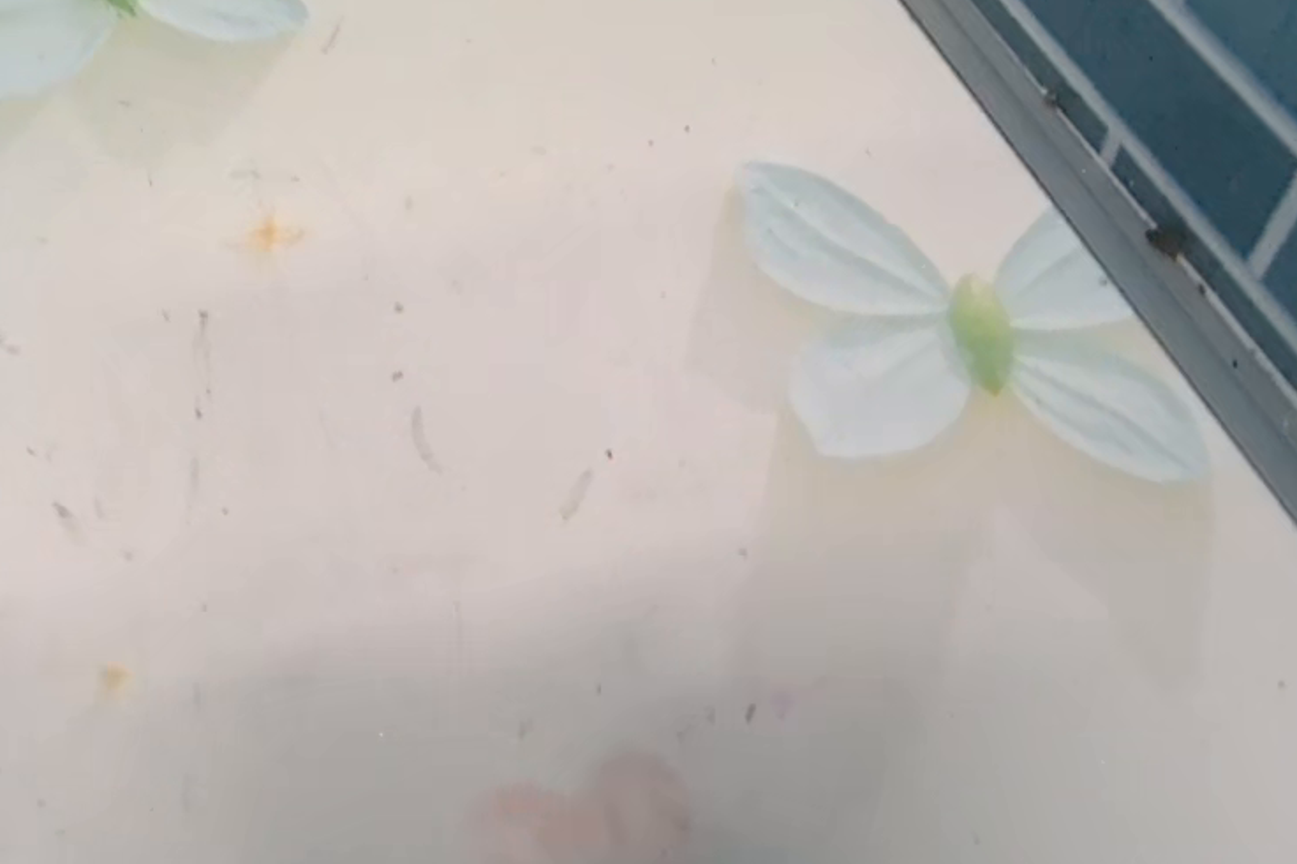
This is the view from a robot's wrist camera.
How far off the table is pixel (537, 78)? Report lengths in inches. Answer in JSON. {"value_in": 0.0}
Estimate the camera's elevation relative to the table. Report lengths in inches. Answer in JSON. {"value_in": 7.6}
